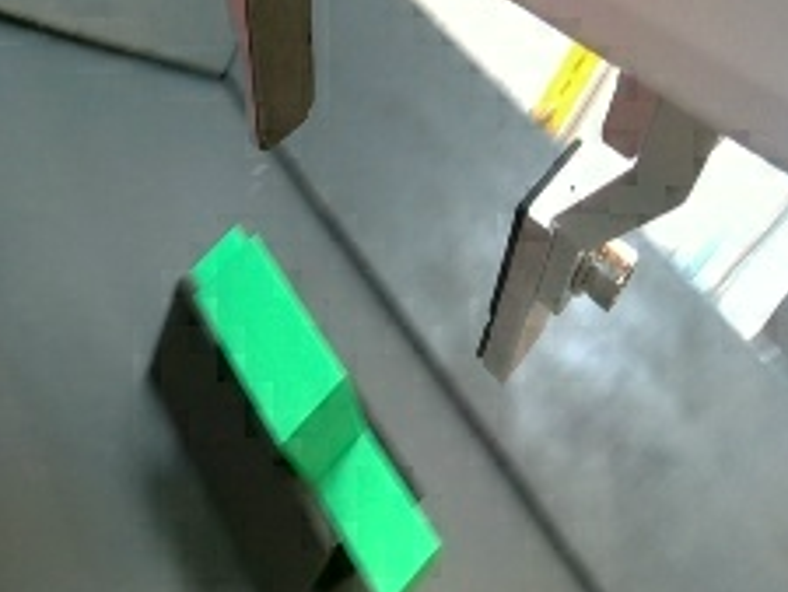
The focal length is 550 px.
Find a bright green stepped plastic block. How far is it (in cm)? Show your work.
Pixel: (288, 373)
Opposite edges: (274, 440), (352, 393)
Apparent span = sqrt((352 - 274)^2 + (440 - 393)^2) = 91 px
Actual span ≈ 3.3 cm
Distance = focal length * actual span / apparent span = 550 * 3.3 / 91 = 19.9 cm
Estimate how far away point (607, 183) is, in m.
0.09
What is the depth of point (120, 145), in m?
0.40
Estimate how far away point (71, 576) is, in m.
0.20
